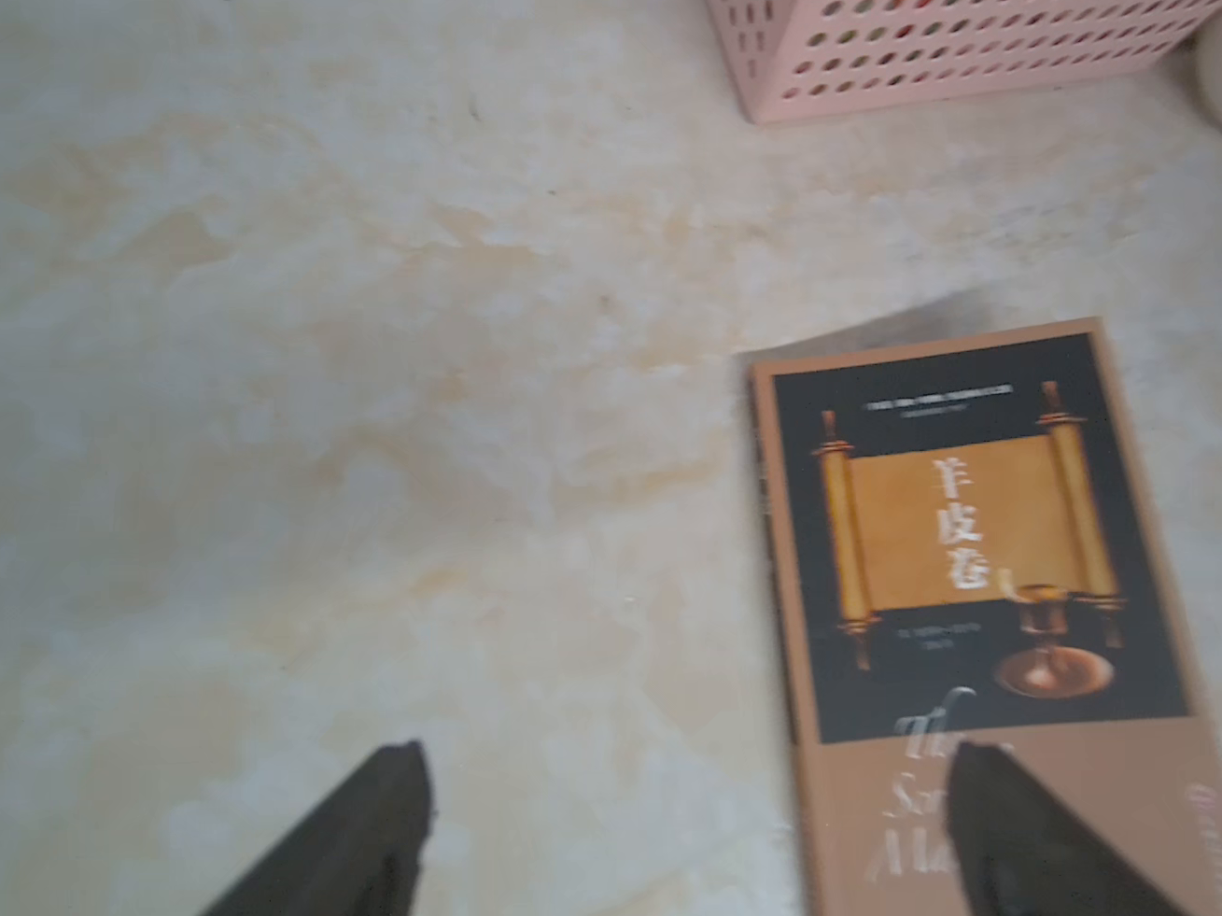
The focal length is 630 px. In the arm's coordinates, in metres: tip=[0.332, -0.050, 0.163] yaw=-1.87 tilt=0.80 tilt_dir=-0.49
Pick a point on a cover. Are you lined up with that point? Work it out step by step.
Cover: at (979, 613)
Spot straight below the gripper: (584, 667)
Gap right in the picture ~ 0.143 m
Gap up in the picture ~ 0.017 m
Picture right, in the arm's axes = (cos(yaw), sin(yaw)) = (cos(-1.87), sin(-1.87)) = (-0.295, -0.956)
Picture up, in the arm's axes = (-sin(yaw), cos(yaw)) = (0.956, -0.295)
Move = gap right * picture right + gap up * picture up = 0.143 * (-0.295, -0.956) + 0.017 * (0.956, -0.295) = (-0.026, -0.142) m
Goal = tip + move = (0.332, -0.050) + (-0.026, -0.142) = (0.306, -0.192) m
Distance to move = sqrt((-0.026)**2 + (-0.142)**2) = 0.144 m
Lined up (within 0.02 m)? 0.144 >= 0.02, so no
